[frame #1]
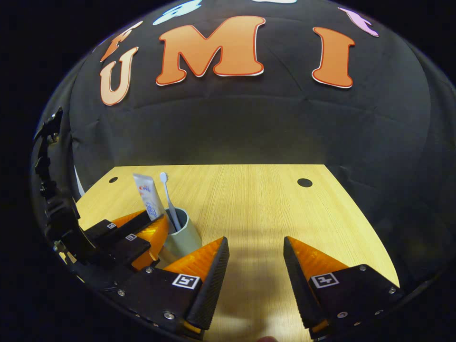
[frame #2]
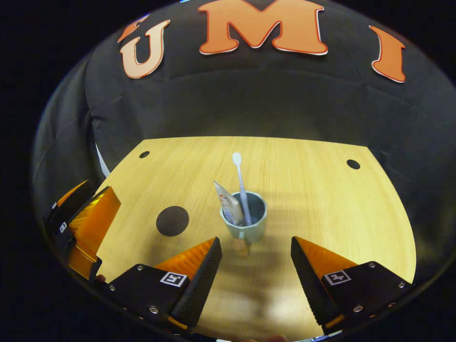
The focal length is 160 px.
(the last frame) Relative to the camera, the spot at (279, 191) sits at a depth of 0.363 metres.
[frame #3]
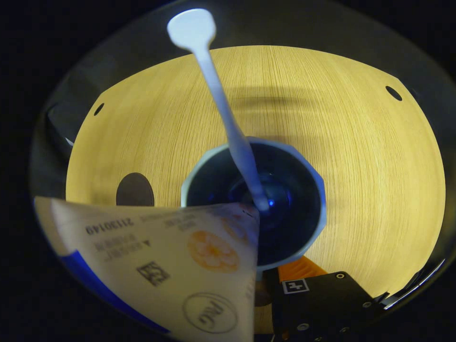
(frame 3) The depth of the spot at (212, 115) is 0.209 metres.
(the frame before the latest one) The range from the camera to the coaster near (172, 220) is 0.339 metres.
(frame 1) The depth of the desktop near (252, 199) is 0.414 metres.
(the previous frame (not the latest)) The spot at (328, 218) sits 0.279 metres from the camera.
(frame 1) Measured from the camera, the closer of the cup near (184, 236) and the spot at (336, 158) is the cup near (184, 236).
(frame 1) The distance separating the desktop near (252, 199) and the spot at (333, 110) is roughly 0.439 metres.
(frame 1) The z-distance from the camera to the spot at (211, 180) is 0.518 metres.
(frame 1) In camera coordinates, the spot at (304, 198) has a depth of 0.399 metres.
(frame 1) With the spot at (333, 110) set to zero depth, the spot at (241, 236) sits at -0.101 metres.
